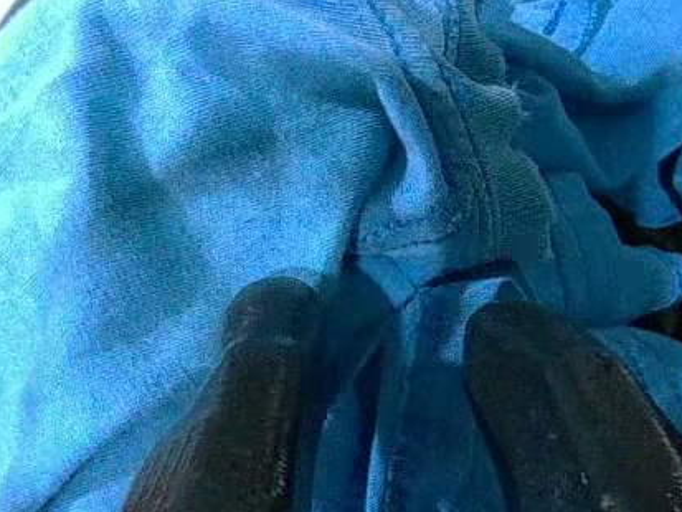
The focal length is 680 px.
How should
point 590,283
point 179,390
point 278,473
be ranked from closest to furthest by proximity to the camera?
1. point 278,473
2. point 179,390
3. point 590,283

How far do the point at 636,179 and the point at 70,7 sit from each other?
0.157 m

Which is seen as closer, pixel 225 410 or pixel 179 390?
pixel 225 410

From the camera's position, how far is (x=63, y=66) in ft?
0.373

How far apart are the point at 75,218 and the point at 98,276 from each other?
0.033ft

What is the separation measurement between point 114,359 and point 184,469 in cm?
5.1

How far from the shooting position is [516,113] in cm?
11.8

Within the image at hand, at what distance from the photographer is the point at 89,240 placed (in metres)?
0.111

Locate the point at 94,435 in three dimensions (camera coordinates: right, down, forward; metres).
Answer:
(-0.039, 0.029, 0.107)

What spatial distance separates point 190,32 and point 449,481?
0.278ft

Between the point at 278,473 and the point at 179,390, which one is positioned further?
the point at 179,390

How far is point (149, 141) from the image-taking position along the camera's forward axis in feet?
0.369

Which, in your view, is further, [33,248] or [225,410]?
[33,248]

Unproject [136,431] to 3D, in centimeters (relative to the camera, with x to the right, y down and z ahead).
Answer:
(-3.3, 2.8, 10.7)

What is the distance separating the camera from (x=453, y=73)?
11.5 cm

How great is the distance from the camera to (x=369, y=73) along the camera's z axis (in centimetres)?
11.0

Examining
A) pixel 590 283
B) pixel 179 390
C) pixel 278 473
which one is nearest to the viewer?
pixel 278 473

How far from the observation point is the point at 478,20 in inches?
5.68

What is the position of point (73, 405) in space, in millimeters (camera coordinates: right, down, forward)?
(-43, 24, 109)

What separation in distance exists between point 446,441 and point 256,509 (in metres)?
0.055

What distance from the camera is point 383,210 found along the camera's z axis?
11.3 centimetres

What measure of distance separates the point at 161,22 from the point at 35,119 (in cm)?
2.7

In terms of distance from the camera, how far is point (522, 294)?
121 millimetres
